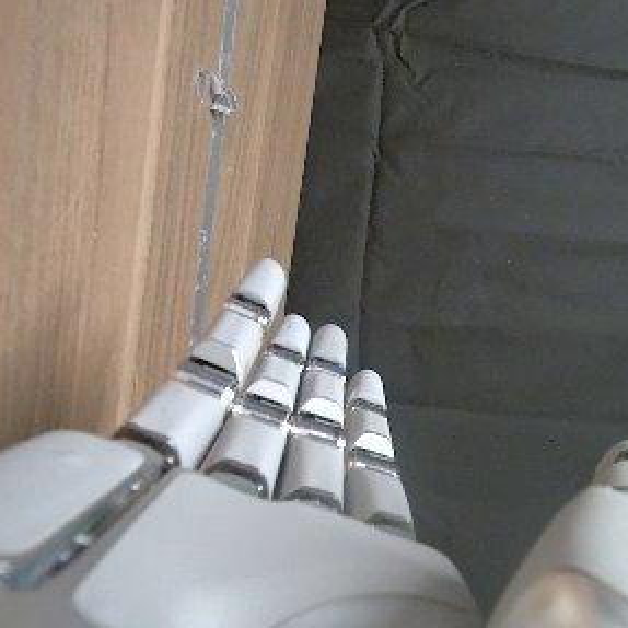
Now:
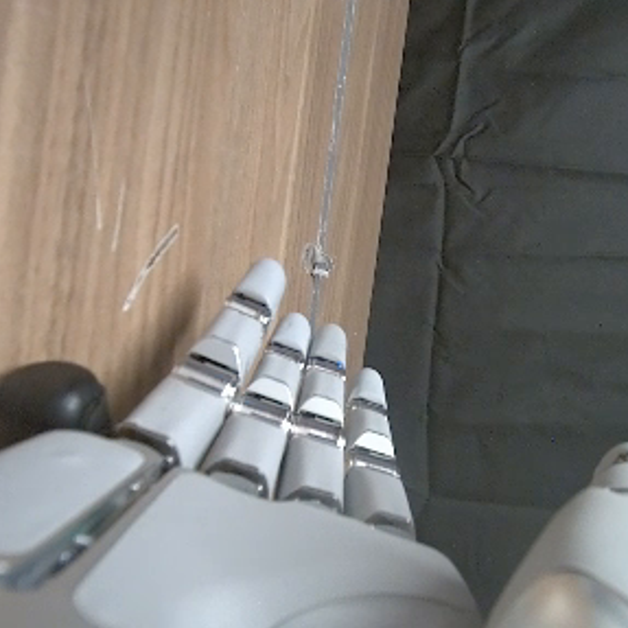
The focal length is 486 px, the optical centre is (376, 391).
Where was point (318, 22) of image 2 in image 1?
out of view
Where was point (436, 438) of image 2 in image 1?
[368, 340]
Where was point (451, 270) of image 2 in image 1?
[388, 159]
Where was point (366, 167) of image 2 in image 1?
[289, 18]
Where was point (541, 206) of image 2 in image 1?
[483, 93]
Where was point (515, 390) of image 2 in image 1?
[449, 291]
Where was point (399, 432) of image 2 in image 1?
hidden
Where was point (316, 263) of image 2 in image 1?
[215, 96]
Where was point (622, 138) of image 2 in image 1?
[570, 23]
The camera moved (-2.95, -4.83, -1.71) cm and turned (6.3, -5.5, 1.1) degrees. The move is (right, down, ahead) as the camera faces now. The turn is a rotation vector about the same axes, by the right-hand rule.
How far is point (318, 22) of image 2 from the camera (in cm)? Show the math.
Same point in image 1: out of view, so can't triangulate
Depth ≈ 29.2 cm
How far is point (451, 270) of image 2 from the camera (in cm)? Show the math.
Same point in image 1: (388, 159)
Lens distortion: small, but non-square pixels can throw off triangulation
Depth ≈ 61.2 cm
